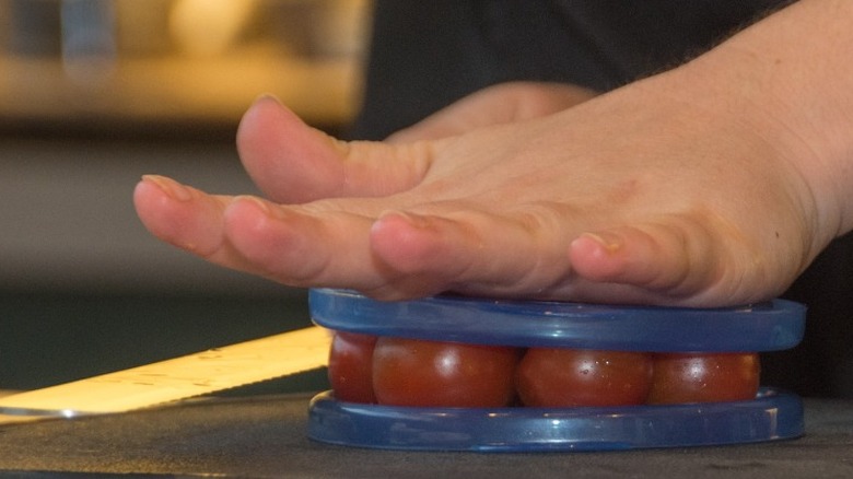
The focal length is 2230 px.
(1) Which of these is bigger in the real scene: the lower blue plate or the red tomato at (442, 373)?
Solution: The lower blue plate.
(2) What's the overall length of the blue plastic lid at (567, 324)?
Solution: 0.113 m.
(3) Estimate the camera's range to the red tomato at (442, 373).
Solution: 0.518 m.
